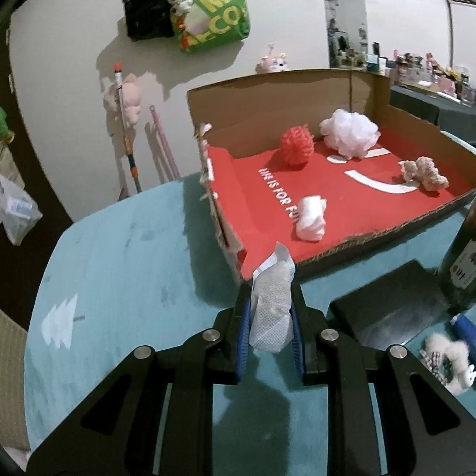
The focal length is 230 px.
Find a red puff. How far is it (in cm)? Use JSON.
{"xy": [297, 146], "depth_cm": 29.1}
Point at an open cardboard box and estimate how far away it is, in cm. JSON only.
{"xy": [344, 252], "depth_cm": 17.4}
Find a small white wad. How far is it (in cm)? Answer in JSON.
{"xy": [310, 218], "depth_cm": 21.4}
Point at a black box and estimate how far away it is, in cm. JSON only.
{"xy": [387, 304], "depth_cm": 10.2}
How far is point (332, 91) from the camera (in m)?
0.330
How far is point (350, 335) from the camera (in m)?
0.097
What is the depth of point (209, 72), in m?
0.850
